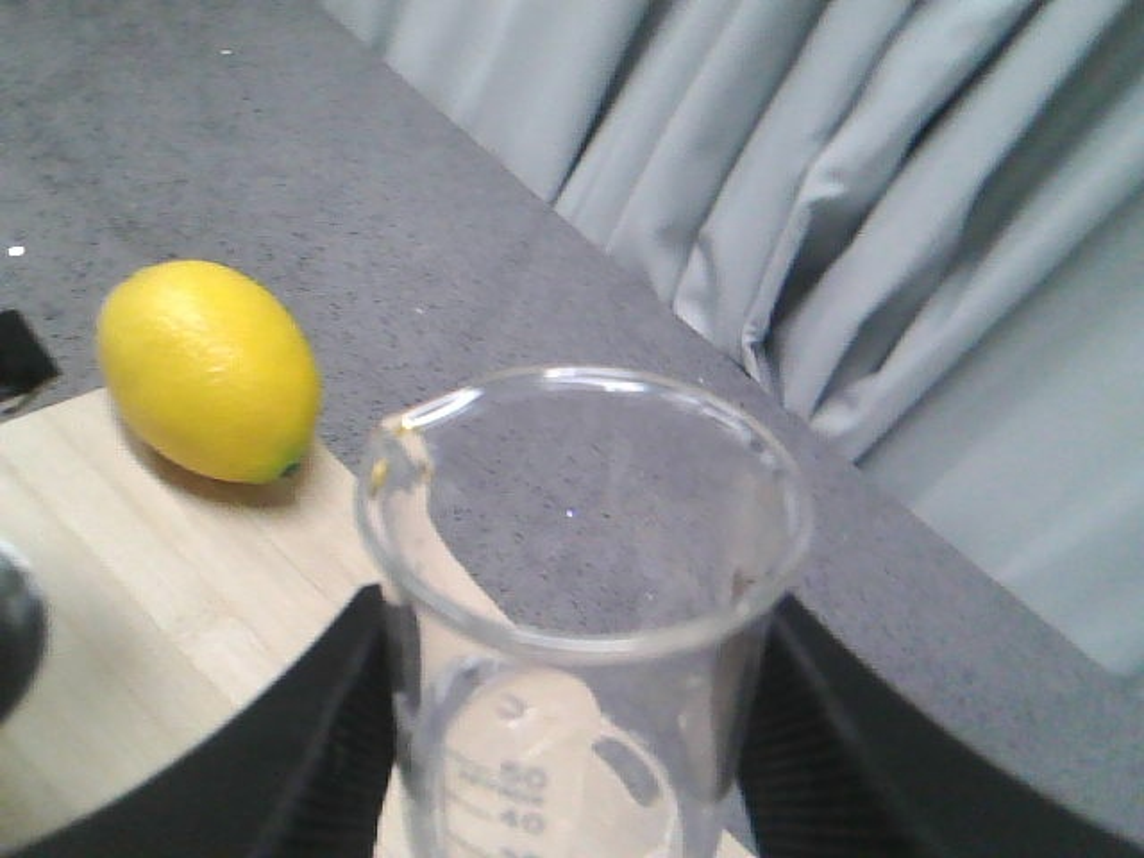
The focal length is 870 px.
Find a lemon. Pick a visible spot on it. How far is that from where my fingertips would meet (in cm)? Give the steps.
Where the fingertips would meet: at (583, 647), depth ≈ 11.7 cm
Lemon: at (208, 367), depth ≈ 28.4 cm
Ahead = object depth - fingertip depth = 28.4 - 11.7 = 16.7 cm
Right of the fingertips ≈ -12.0 cm
Down from the fingertips ≈ -4.5 cm
Distance = √(ahead² + right² + down²) = √(16.7² + (-12.0)² + (-4.5)²) = 21.1 cm
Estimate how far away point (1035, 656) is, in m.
0.52
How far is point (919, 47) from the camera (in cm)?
46.5
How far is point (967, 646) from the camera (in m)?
0.50
